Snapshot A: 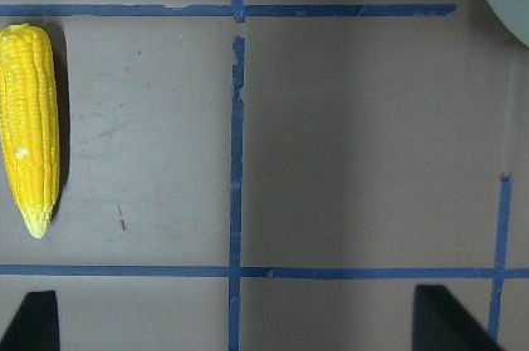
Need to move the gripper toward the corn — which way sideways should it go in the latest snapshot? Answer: Left
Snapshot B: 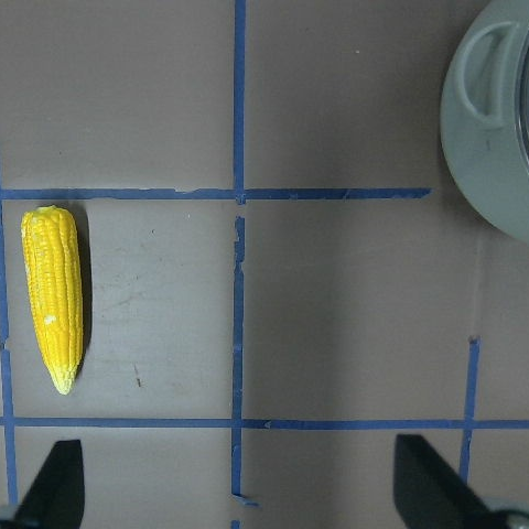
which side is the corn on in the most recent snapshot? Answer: Left
